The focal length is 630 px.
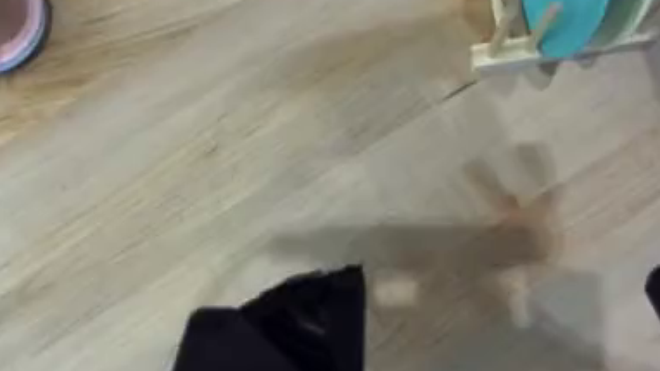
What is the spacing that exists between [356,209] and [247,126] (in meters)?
0.09

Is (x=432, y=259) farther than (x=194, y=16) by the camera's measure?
No

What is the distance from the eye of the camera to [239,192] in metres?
0.43

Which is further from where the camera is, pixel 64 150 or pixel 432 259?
pixel 64 150

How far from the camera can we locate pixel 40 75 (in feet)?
1.50

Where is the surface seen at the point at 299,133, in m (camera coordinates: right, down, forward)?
(-0.020, -0.035, 0.436)

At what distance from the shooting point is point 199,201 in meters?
0.43

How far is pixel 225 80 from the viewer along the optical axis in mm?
447

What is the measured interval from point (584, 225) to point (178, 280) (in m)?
0.27

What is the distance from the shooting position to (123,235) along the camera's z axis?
0.43 meters

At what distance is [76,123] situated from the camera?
1.471ft

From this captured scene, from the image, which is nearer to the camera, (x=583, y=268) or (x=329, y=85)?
(x=583, y=268)

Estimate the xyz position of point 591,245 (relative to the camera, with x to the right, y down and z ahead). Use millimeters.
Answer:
(175, 40, 409)

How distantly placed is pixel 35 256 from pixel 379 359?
0.24 metres

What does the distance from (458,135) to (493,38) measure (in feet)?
0.23

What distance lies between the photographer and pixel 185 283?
1.384ft

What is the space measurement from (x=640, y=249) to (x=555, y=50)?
0.14 m

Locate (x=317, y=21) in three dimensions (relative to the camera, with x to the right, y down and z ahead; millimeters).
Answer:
(-8, -114, 451)

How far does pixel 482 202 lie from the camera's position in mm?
419

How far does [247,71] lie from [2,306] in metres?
0.23

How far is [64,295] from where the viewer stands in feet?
1.40
